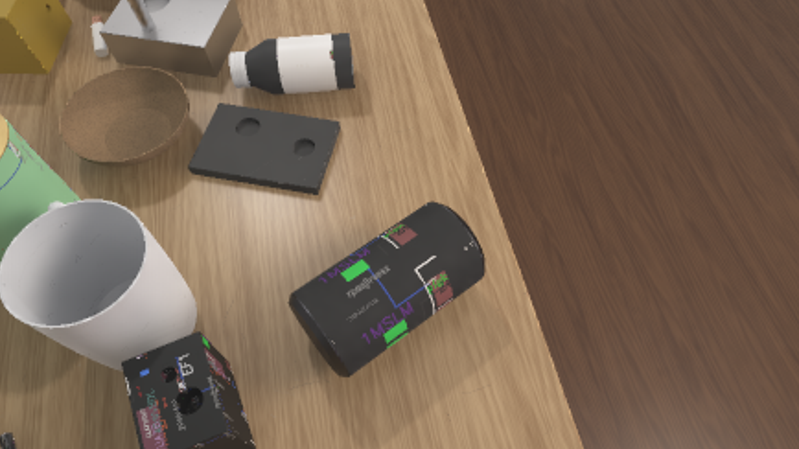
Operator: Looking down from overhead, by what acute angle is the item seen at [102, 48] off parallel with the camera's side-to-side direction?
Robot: 72 deg
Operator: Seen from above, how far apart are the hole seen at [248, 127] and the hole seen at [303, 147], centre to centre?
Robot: 54 mm
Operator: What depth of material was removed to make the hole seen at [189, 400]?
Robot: 18 mm
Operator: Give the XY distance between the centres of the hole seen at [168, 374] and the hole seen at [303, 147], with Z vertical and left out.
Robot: 215 mm
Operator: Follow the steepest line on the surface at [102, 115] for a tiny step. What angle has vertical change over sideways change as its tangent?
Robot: 36 deg
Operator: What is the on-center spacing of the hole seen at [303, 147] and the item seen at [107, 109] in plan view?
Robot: 146 mm
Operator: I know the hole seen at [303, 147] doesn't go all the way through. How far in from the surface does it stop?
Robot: 6 mm
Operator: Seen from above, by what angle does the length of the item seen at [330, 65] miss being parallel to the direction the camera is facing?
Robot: 86 deg
